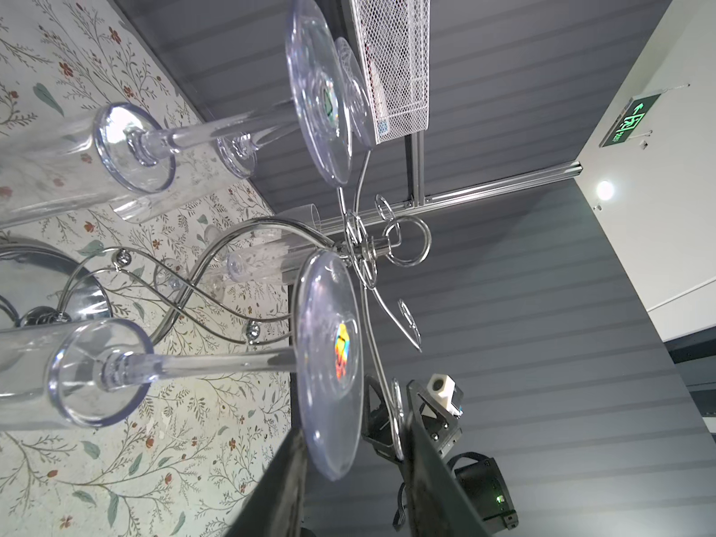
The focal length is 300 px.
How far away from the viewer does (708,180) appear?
5.397 feet

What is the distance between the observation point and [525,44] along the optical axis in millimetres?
608

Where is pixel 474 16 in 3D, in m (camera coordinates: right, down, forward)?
(0.215, -0.434, 0.556)

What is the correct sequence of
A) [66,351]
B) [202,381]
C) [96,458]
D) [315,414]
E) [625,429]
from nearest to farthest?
[315,414], [66,351], [96,458], [202,381], [625,429]

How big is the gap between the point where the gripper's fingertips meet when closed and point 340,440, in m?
0.005

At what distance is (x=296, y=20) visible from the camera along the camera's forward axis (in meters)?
0.109

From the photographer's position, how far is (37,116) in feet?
1.039

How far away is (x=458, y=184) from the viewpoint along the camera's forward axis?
964 mm

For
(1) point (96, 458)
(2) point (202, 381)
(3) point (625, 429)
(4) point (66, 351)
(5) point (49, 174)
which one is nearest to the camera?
(4) point (66, 351)

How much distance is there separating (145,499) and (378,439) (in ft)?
0.958

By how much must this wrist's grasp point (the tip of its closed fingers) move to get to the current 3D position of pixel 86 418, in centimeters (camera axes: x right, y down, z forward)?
(-11.0, 0.7, 2.8)

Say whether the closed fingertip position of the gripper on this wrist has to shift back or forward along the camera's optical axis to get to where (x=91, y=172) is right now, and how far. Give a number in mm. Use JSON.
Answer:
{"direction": "forward", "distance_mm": 60}

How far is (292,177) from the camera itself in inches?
33.64

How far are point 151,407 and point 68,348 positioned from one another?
333 millimetres

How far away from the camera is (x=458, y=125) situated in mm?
760

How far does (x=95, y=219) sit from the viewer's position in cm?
35.9

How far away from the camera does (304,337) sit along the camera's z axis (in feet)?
0.269

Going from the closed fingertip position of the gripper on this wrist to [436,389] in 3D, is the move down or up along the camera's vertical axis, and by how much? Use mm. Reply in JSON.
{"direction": "down", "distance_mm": 123}

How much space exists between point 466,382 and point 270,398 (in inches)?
19.36

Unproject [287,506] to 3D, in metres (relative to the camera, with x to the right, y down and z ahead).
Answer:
(-0.017, 0.054, 0.073)

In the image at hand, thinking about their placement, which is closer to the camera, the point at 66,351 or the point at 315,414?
the point at 315,414

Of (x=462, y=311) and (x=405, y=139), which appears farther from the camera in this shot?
(x=462, y=311)

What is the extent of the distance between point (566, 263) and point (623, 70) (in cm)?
43.7

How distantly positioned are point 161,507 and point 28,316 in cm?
26.9

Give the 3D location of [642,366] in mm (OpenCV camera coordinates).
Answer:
(677, 218, 720)

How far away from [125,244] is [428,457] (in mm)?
461

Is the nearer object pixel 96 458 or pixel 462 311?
pixel 96 458
